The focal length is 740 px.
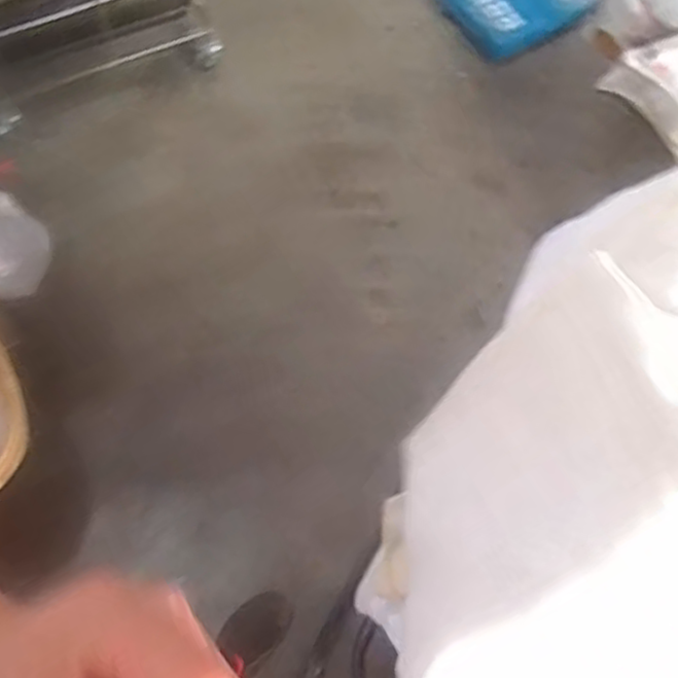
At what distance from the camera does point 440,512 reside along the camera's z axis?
1.708 ft

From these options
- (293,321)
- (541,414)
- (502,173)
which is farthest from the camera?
(502,173)

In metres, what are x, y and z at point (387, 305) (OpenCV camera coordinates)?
(0.124, -0.088, 1.895)

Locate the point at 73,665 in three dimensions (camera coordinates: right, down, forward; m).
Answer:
(-0.081, 0.099, 0.227)

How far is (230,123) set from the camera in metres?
2.02

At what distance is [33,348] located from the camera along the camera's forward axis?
1.68m

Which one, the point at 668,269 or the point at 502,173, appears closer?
the point at 668,269

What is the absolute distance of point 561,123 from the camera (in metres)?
2.14

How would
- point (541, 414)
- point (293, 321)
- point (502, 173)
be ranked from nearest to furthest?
point (541, 414)
point (293, 321)
point (502, 173)

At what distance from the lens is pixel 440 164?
205.3 centimetres

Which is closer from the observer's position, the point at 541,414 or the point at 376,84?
the point at 541,414

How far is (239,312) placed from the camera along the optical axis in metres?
1.86

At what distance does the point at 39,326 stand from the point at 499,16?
5.058ft

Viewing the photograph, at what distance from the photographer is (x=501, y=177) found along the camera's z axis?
2.08 m

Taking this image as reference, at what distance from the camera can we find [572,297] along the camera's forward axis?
54.4cm

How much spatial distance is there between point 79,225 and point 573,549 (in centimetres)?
165.9

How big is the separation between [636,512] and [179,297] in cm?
154.4

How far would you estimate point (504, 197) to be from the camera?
2.03 m

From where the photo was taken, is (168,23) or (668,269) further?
(168,23)

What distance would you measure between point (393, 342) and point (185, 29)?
1044 millimetres

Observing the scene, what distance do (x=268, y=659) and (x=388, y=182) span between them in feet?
4.03

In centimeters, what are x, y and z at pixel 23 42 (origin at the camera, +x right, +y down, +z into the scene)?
(-79.4, -74.6, 183.2)

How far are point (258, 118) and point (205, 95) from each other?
0.17m
